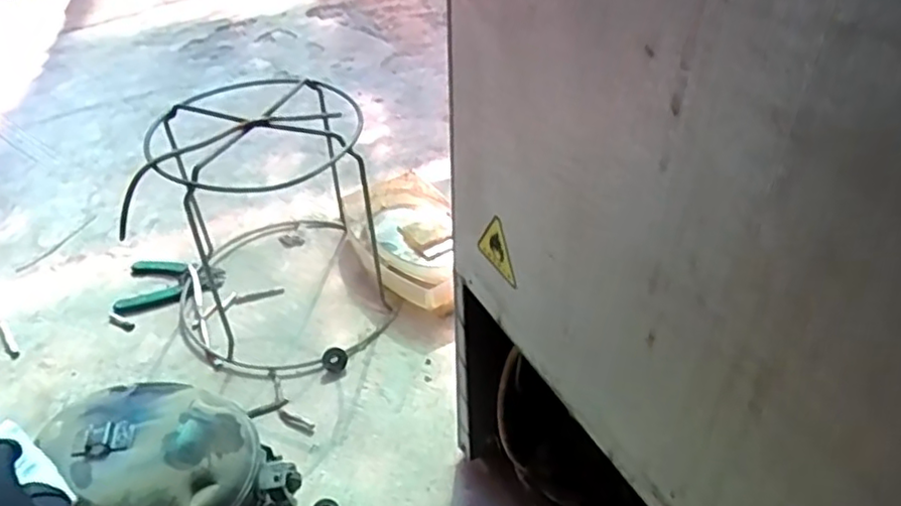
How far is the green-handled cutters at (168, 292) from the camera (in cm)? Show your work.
Opposite edges: (113, 304), (224, 274)
Real span ≈ 15.2 cm
Span in pixels = √((224 − 113)² + (304 − 274)²) = 115 px
Focal length ≈ 670 px
Depth = focal length × real span / span in pixels = 670 × 15.2 / 115 = 88.6 cm
